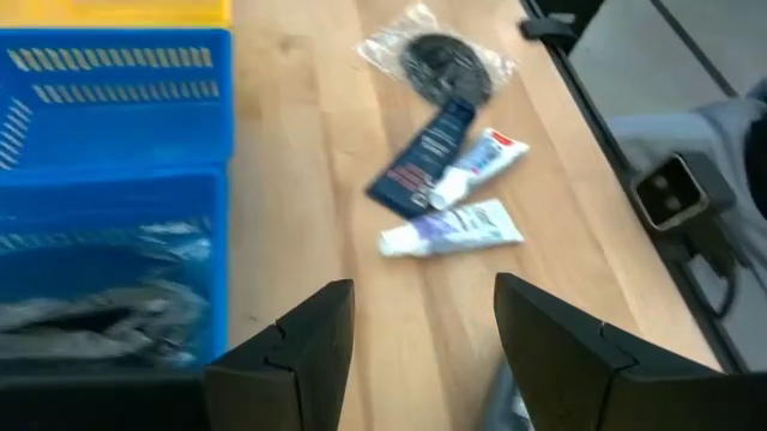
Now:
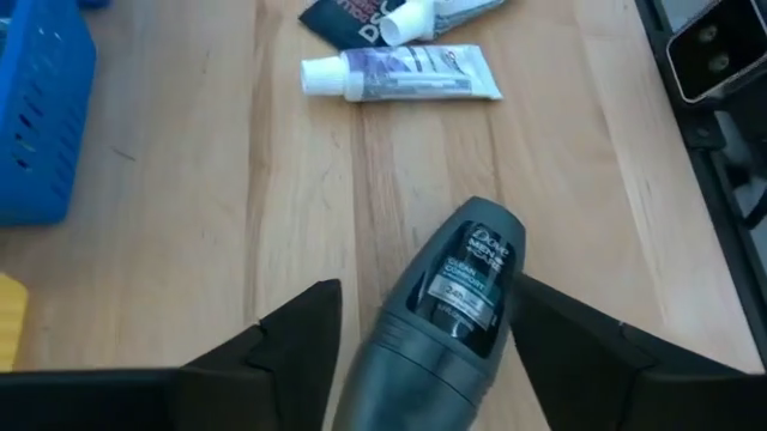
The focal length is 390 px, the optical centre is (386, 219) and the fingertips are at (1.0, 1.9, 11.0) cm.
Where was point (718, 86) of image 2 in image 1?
[675, 217]
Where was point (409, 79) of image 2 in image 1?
[458, 237]
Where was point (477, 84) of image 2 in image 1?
[505, 232]
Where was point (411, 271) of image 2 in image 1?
[485, 388]
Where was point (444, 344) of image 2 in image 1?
out of view
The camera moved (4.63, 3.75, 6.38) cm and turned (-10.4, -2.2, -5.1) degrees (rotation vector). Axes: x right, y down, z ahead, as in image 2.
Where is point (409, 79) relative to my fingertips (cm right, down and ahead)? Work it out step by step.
In image 1: (458, 237)
Lens distortion: small
With the camera's turn undone = (458, 237) rotated by (10.4, 2.2, 5.1) degrees = (475, 173)
Parallax in y = 173 - 79 = 94 px
Pixels from centre = 173 - 219 = -46 px
Depth = (focal length × move down - pixels from centre × move ahead) / parallax = (390 × 3.75 - (-46) × 6.38) / 94 = (1462.5 - (-293.48)) / 94 = 1755.98 / 94 = 18.7 cm
Right of the camera = (x - centre x) × depth / focal length = (409 - 386) × 18.7 / 390 = 1.1 cm
Down from the camera = (y - centre y) × depth / focal length = (79 - 219) × 18.7 / 390 = -6.7 cm
From the fingertips = (right, down, depth) - fingertips = (1.1, -6.7, 18.7) - (1.0, 1.9, 11.0) = (0.1, -8.6, 7.7) cm
Between the fingers? no
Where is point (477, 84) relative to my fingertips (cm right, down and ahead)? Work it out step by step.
In image 1: (505, 232)
Lens distortion: small
With the camera's turn undone = (505, 232) rotated by (10.4, 2.2, 5.1) degrees = (524, 172)
Parallax in y = 172 - 84 = 88 px
Pixels from centre = 172 - 219 = -47 px
Depth = (focal length × move down - pixels from centre × move ahead) / parallax = (390 × 3.75 - (-47) × 6.38) / 88 = (1462.5 - (-299.86)) / 88 = 1762.36 / 88 = 20.0 cm
Right of the camera = (x - centre x) × depth / focal length = (477 - 386) × 20.0 / 390 = 4.7 cm
Down from the camera = (y - centre y) × depth / focal length = (84 - 219) × 20.0 / 390 = -6.9 cm
From the fingertips = (right, down, depth) - fingertips = (4.7, -6.9, 20.0) - (1.0, 1.9, 11.0) = (3.7, -8.8, 9.0) cm
Between the fingers? no
